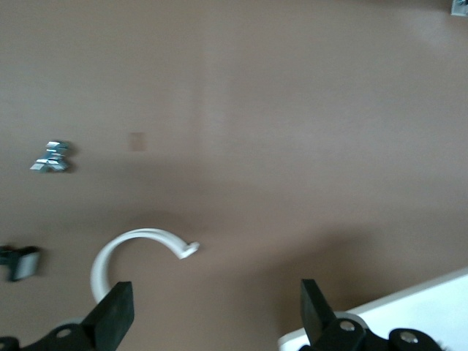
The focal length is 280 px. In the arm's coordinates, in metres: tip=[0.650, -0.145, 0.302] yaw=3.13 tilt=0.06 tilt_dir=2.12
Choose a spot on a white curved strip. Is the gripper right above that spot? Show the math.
White curved strip: at (115, 245)
Spot straight below the gripper: (224, 190)
Offset right in the picture ~ -0.178 m
Offset up in the picture ~ -0.083 m
Picture right, in the arm's axes = (cos(yaw), sin(yaw)) = (cos(3.13), sin(3.13)) = (-1.000, 0.012)
Picture up, in the arm's axes = (-sin(yaw), cos(yaw)) = (-0.012, -1.000)
Move = offset right * picture right + offset up * picture up = -0.178 * (-1.000, 0.012) + (-0.083) * (-0.012, -1.000) = (0.179, 0.081) m
Goal = tip + move = (0.650, -0.145) + (0.179, 0.081) = (0.829, -0.064) m
Distance to move = sqrt(0.179**2 + 0.081**2) = 0.196 m
Lined up (within 0.02 m)? 0.196 >= 0.02, so no
